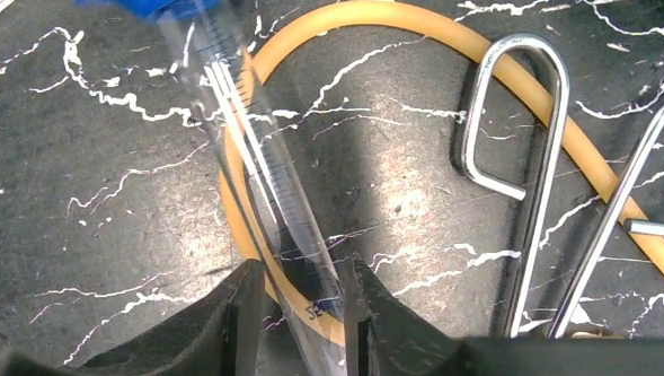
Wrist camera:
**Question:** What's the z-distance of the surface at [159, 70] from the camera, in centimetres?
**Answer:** 16.1

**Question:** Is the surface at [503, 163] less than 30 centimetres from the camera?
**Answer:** Yes

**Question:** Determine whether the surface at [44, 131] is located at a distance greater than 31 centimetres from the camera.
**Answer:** No

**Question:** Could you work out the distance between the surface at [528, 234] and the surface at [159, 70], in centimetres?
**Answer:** 13.4

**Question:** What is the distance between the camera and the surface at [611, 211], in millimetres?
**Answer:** 161

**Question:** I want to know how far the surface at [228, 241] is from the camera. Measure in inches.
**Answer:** 6.5

